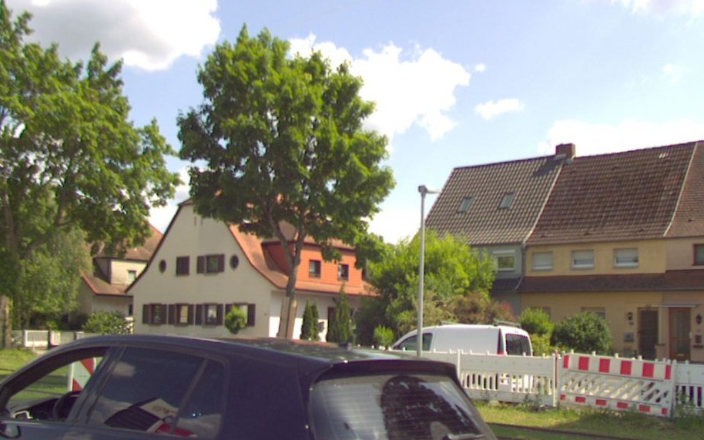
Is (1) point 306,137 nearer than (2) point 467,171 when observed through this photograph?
Yes

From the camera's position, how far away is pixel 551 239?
1409 inches

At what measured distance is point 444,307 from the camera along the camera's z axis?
100.0ft

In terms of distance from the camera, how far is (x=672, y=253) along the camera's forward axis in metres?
31.8

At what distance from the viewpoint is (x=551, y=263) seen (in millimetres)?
35307

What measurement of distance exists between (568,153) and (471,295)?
10.2m

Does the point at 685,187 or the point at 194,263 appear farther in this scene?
the point at 194,263

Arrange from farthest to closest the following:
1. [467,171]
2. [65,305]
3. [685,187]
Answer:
[65,305], [467,171], [685,187]

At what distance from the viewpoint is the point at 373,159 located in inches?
756

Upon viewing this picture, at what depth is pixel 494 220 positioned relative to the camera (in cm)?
3904

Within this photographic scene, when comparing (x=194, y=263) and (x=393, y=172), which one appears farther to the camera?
(x=194, y=263)

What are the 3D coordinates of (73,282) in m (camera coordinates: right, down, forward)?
(-17.93, 3.89, 48.80)

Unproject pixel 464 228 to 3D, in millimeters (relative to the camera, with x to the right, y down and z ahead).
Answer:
(5773, 469, 39730)

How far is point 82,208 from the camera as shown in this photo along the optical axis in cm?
3166

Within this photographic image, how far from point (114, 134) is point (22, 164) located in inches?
344

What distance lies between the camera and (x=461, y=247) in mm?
35237

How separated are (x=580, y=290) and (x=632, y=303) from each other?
2.24 metres

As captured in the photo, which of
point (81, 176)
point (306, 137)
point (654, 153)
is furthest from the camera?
point (654, 153)

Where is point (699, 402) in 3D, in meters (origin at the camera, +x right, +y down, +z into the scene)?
(6.01, 3.07, 13.21)

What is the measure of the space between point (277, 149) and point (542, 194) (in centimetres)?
2209

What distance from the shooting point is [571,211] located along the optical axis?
3690 cm

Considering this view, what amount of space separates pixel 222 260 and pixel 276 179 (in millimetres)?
20206

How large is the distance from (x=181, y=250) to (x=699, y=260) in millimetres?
28189
